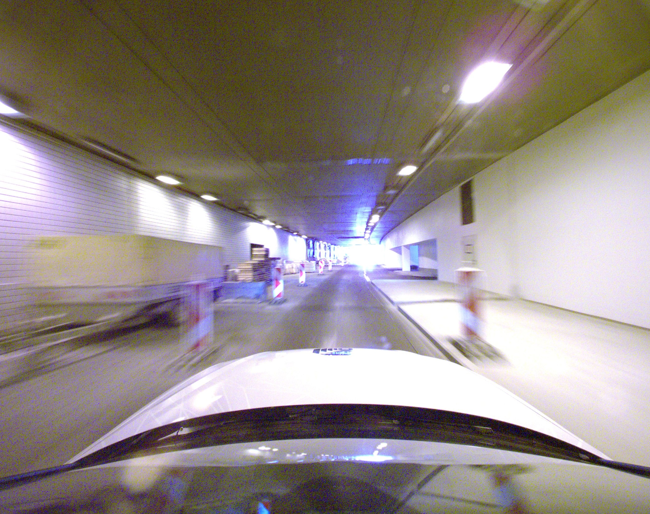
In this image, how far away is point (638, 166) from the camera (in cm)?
413

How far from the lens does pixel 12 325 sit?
191 inches

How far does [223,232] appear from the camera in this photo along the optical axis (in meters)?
13.6

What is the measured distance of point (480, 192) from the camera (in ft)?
28.9

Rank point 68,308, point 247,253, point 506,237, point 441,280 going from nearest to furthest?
1. point 68,308
2. point 506,237
3. point 441,280
4. point 247,253

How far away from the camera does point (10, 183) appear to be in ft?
16.2

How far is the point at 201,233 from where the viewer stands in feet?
37.7

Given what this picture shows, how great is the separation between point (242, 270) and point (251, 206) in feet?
12.9

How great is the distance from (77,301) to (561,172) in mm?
10134

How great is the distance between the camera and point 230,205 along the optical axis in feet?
44.3

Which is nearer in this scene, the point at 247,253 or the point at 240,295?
the point at 240,295

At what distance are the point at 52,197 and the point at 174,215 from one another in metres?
4.14

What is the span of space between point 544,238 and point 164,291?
8781mm

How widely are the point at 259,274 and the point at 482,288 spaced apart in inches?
413

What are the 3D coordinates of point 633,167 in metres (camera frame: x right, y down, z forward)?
(5.23, -1.50, 4.19)

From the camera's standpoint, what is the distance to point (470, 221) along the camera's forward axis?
9.54 m

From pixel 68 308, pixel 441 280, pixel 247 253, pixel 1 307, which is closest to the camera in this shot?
pixel 68 308

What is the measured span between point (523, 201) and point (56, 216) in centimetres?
1184

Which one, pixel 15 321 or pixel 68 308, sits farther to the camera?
pixel 15 321

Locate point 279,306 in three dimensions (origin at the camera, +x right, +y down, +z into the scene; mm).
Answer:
(-1631, 1657, 7982)

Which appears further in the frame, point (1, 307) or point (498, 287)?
point (498, 287)

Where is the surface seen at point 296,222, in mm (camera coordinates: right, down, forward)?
(-2807, -2757, 20708)

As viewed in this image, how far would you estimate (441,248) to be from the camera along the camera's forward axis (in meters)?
12.5
